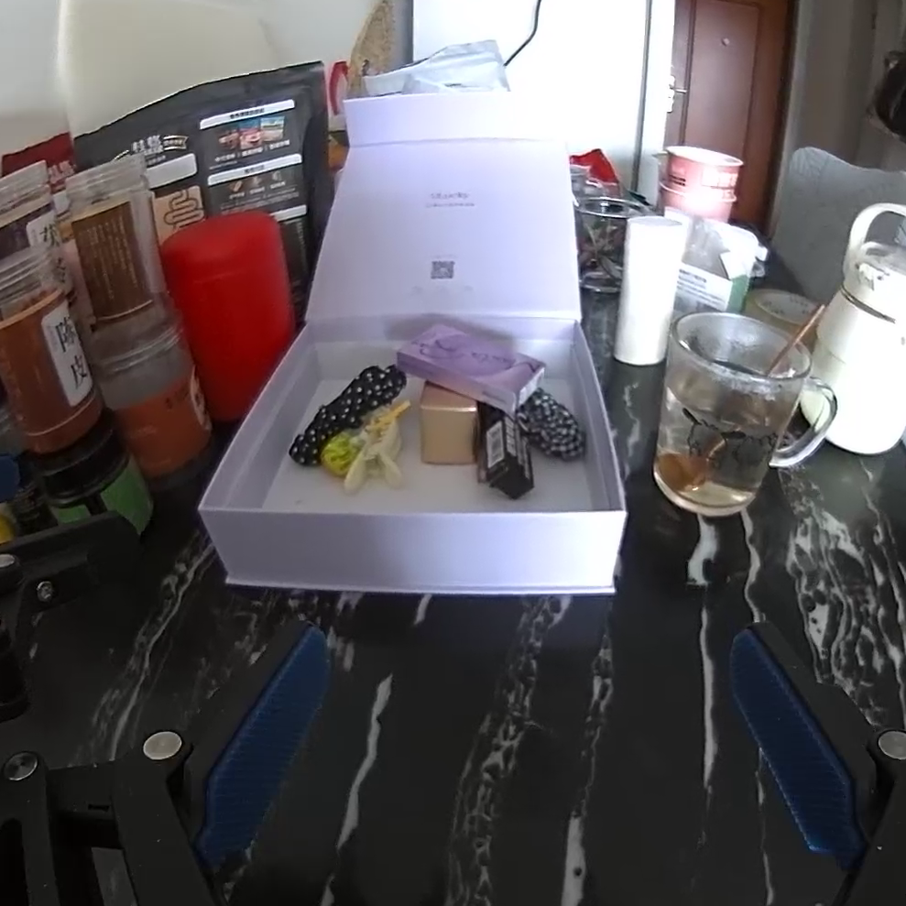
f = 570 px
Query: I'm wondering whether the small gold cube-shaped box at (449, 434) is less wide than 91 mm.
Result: Yes.
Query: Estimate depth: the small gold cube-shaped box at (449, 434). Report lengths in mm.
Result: About 359 mm.
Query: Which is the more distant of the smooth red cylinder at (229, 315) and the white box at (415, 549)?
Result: The smooth red cylinder.
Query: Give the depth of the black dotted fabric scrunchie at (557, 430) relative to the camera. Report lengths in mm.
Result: About 371 mm.
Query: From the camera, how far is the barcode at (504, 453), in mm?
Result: About 336 mm.
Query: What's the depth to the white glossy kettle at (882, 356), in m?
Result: About 0.347 m.
